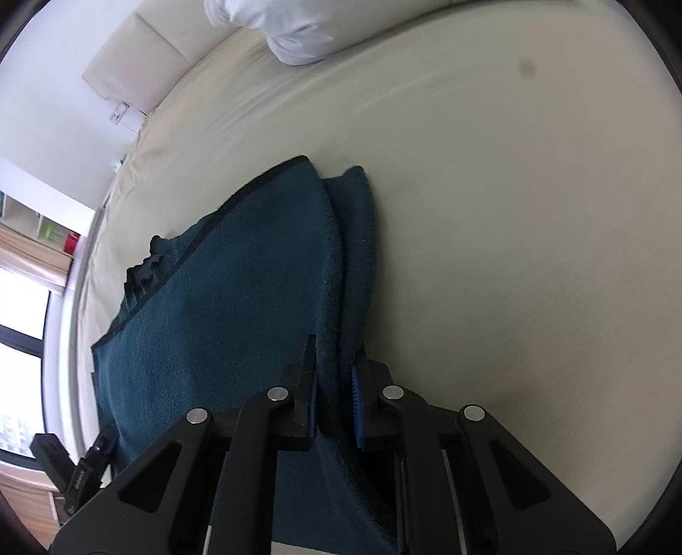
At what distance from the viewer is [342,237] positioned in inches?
5.10

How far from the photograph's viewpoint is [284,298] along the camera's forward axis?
13.3 centimetres

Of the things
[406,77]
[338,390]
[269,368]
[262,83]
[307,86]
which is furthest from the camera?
[262,83]

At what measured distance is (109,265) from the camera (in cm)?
33.1

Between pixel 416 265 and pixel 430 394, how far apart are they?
55 mm

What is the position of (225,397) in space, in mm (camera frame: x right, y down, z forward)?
(-64, 68, 127)

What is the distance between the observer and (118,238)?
342 millimetres

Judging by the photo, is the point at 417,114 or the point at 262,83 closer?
the point at 417,114

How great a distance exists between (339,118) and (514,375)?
0.186m

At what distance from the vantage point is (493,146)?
110mm

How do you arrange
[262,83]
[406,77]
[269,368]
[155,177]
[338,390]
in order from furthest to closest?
[155,177] → [262,83] → [406,77] → [269,368] → [338,390]

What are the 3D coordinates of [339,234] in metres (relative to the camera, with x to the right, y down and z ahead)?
(-0.001, -0.021, 0.129)

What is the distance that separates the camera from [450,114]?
12.6 centimetres

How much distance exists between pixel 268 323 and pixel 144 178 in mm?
474

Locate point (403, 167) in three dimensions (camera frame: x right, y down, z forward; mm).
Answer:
(33, -58, 130)

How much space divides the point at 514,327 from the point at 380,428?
0.064 meters

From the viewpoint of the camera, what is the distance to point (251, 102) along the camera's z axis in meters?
0.253

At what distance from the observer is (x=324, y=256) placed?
5.00 inches

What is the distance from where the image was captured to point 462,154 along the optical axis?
11.7cm

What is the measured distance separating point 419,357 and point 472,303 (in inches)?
1.20

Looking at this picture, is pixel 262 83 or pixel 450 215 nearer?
pixel 450 215

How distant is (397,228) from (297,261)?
0.054 m

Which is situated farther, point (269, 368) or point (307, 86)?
point (307, 86)
